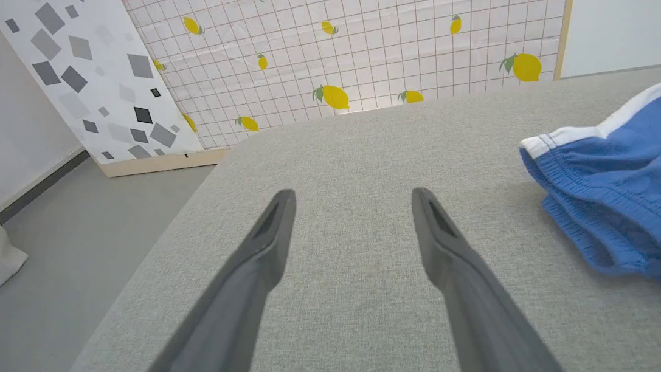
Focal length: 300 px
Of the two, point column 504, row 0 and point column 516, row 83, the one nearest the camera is point column 504, row 0.
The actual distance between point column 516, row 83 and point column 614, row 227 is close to 86.7 centimeters.
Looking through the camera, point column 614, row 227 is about 18.1 centimeters away.
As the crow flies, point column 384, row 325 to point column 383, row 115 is 32.1 centimeters.
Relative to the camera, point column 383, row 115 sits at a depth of 45.0 centimeters.
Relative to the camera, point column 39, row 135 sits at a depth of 150.5 centimeters.
